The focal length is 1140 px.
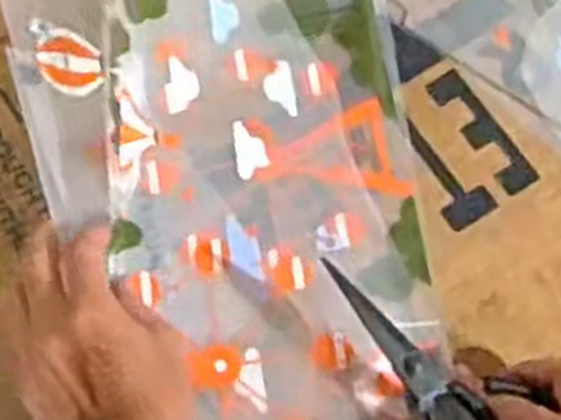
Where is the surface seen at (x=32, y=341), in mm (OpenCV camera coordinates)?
(-128, 68, 584)

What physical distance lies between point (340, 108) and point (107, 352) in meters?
0.231

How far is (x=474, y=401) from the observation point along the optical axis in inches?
24.27

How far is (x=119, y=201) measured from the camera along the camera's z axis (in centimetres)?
64.7

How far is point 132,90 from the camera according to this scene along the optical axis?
2.249 ft

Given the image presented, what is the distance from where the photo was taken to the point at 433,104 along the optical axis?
2.339 feet

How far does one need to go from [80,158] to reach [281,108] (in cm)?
12.9

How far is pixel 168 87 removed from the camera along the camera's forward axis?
0.704m

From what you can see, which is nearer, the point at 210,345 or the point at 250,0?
the point at 210,345

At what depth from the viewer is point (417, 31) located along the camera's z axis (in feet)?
2.392

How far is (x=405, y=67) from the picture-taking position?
2.360ft

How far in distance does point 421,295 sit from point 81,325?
211 millimetres

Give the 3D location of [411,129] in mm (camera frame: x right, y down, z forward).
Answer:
(80, -49, 707)

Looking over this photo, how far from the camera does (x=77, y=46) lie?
0.690 metres

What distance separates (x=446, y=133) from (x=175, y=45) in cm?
17.6

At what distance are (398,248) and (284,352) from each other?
0.093 meters

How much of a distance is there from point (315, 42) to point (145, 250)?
171 mm

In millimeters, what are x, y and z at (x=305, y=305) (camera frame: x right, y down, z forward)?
(14, 55, 665)

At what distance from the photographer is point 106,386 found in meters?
0.559

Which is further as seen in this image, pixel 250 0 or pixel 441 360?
pixel 250 0
